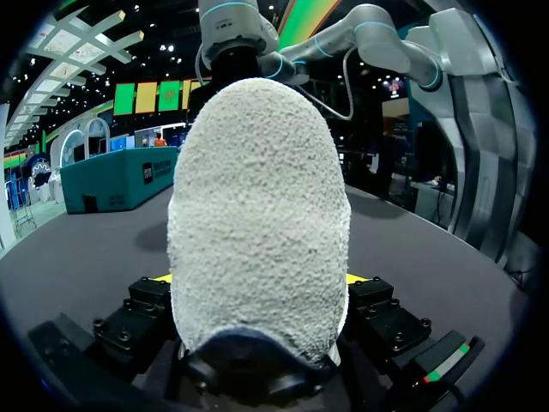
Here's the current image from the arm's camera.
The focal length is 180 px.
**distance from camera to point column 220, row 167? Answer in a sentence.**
The depth at point column 220, row 167 is 5.7 cm.

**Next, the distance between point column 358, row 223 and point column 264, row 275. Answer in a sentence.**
Point column 264, row 275 lies at a distance from point column 358, row 223 of about 26.6 cm.

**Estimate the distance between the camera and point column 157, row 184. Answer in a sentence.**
The depth of point column 157, row 184 is 47.2 cm.

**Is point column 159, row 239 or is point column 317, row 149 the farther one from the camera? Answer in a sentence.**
Between point column 159, row 239 and point column 317, row 149, the more distant from the lens is point column 159, row 239.

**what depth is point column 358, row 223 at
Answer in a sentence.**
The depth of point column 358, row 223 is 27.0 cm.

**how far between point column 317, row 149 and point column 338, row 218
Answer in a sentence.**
distance from point column 317, row 149 to point column 338, row 218 is roughly 2.5 cm

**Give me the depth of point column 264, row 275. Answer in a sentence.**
The depth of point column 264, row 275 is 5.1 cm.

